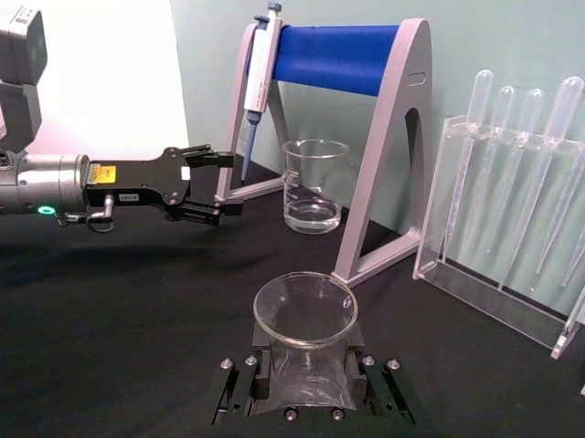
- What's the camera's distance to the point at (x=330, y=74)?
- about 16 in
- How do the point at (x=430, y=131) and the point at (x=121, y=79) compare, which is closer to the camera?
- the point at (x=430, y=131)
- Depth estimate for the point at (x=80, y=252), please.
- about 18 in
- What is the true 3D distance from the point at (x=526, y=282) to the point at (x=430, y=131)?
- about 8 in
